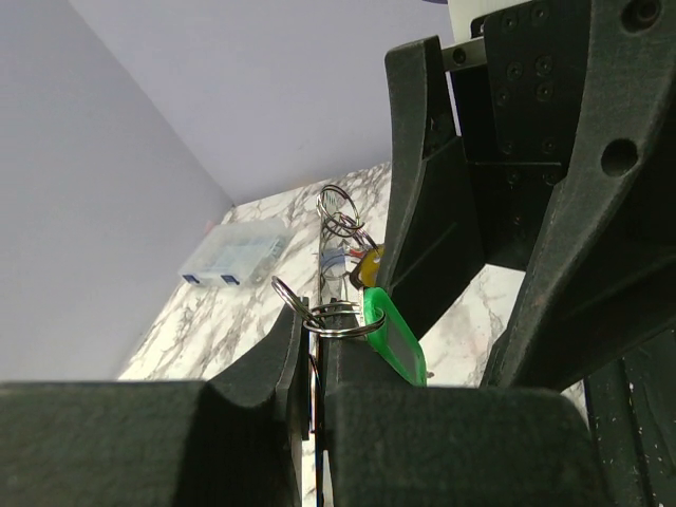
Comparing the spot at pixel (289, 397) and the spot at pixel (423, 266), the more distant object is the spot at pixel (423, 266).
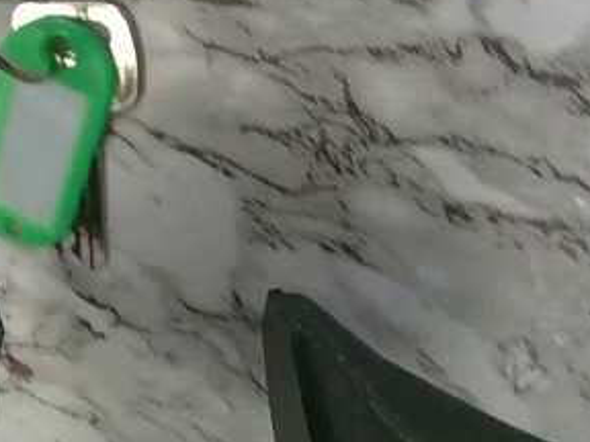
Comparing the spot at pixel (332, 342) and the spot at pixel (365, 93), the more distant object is the spot at pixel (365, 93).
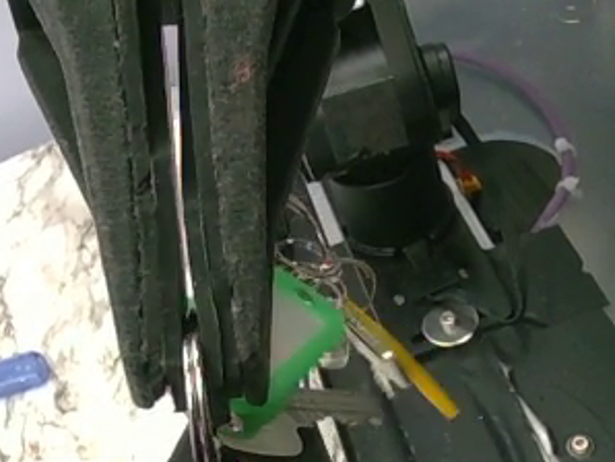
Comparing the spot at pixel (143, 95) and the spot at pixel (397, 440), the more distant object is the spot at pixel (397, 440).
